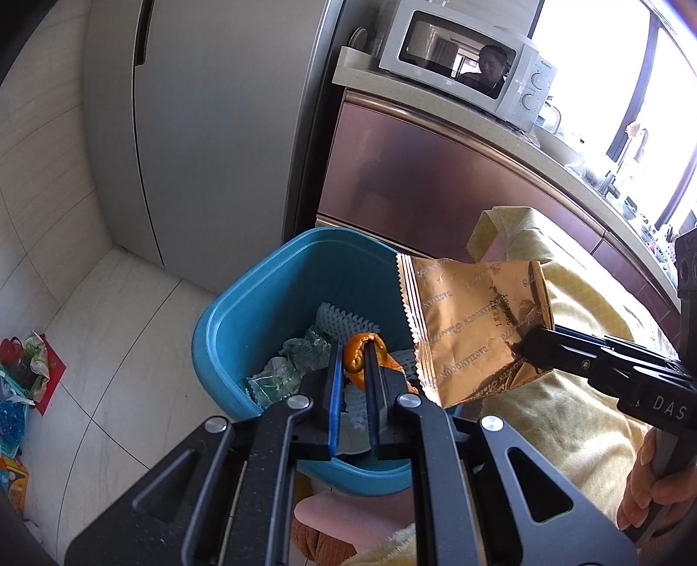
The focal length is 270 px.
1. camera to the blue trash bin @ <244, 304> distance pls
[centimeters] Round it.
roughly 21 cm
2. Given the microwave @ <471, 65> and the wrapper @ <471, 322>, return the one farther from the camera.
the microwave
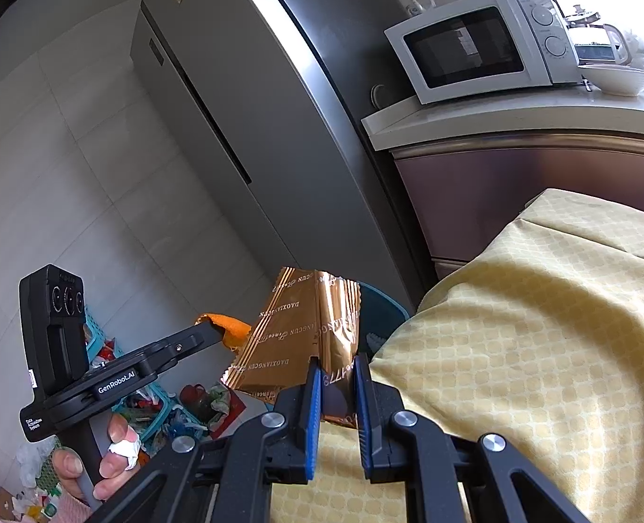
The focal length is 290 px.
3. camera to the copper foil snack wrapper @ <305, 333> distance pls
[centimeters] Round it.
roughly 13 cm
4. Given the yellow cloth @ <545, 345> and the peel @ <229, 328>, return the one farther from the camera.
the peel
